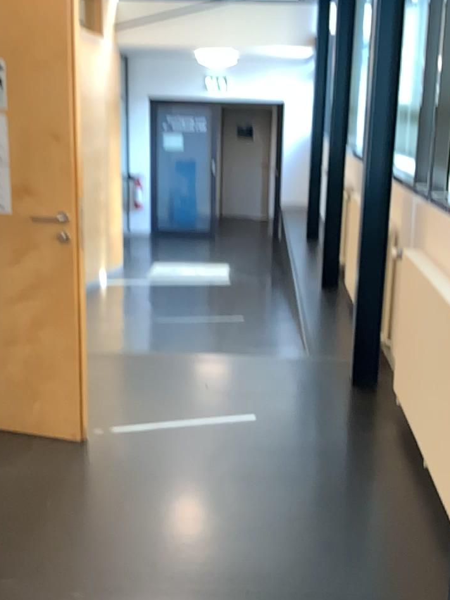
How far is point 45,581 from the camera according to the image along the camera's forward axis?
3.29m

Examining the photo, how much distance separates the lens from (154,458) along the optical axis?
450 cm

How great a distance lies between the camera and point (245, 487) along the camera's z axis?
418cm

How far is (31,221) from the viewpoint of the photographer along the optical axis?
4.65 m

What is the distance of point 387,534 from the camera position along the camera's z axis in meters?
3.75

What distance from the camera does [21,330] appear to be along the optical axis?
4.77 metres

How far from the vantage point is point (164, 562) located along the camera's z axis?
11.4 feet
